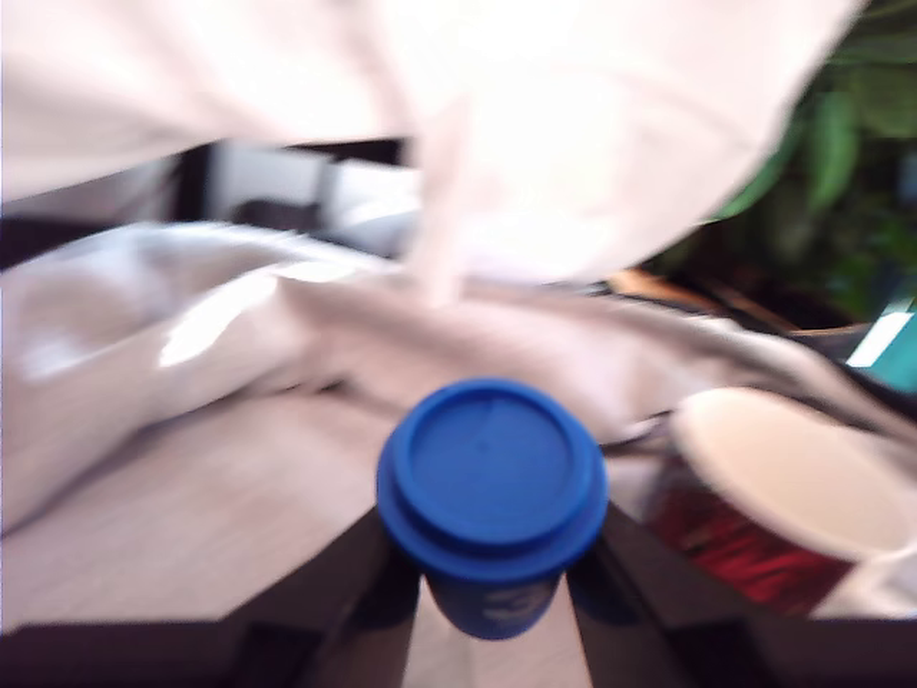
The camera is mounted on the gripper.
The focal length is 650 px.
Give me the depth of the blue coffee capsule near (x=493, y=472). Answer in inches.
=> The depth is 3.7 inches.
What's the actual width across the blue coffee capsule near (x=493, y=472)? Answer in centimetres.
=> Roughly 3.2 centimetres.
